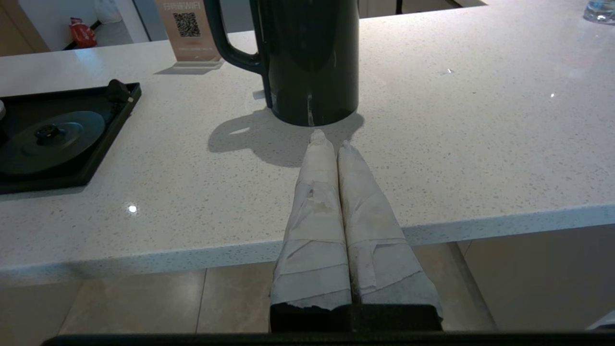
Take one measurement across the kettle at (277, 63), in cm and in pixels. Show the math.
Physical size ≈ 17.3 cm
Edges: (229, 63), (358, 63)
Size in pixels = 358 − 229 = 129 px
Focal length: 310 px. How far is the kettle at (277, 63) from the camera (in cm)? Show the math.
Distance = focal length × physical size / size in pixels = 310 × 17.3 / 129 = 41.6 cm
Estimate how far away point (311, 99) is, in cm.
41.5
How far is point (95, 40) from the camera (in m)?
3.150
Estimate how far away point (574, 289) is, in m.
0.673
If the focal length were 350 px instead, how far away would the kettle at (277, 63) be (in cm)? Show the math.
Distance = focal length × physical size / size in pixels = 350 × 17.3 / 129 = 46.9 cm
